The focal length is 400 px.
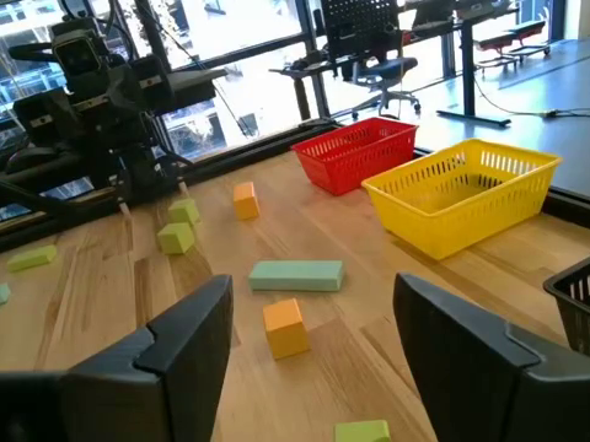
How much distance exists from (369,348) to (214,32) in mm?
3440

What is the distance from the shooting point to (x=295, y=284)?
373mm

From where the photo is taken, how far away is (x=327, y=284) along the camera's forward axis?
36.1 centimetres

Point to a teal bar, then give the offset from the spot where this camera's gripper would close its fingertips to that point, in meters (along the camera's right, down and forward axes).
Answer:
(296,276), offset (-0.005, 0.033, 0.261)

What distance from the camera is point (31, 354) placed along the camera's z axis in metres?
0.377

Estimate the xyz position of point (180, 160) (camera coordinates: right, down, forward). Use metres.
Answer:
(-0.215, -0.113, 0.734)

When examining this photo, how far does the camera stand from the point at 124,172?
0.683m

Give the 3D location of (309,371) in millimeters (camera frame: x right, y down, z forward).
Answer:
(10, 110, 289)

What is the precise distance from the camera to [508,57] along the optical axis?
4.038m

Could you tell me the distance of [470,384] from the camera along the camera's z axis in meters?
0.072

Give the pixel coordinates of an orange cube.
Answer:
(284, 328)

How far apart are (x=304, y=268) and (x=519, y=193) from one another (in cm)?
20.8

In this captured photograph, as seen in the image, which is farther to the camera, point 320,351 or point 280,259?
point 280,259

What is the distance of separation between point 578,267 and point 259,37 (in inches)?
137.62

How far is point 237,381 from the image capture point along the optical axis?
11.62 inches

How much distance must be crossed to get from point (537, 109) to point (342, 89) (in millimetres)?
1525

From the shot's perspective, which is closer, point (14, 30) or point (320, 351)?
point (320, 351)

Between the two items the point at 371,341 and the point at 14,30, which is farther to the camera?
the point at 14,30

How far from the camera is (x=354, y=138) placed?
0.624m
